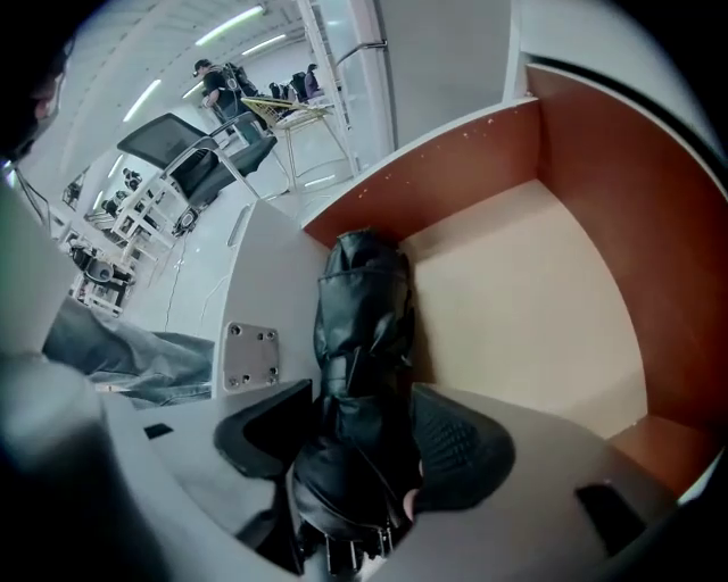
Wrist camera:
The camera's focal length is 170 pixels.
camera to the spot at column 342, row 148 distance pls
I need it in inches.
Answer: 41.1 inches
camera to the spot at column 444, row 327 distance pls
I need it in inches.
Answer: 5.6 inches
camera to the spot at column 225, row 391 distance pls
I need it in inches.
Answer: 2.8 inches
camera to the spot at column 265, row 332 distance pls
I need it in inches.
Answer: 4.0 inches
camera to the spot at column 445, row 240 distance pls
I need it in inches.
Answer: 6.7 inches
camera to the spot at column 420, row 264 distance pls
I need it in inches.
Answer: 7.0 inches
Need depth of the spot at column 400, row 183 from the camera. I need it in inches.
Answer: 5.5 inches
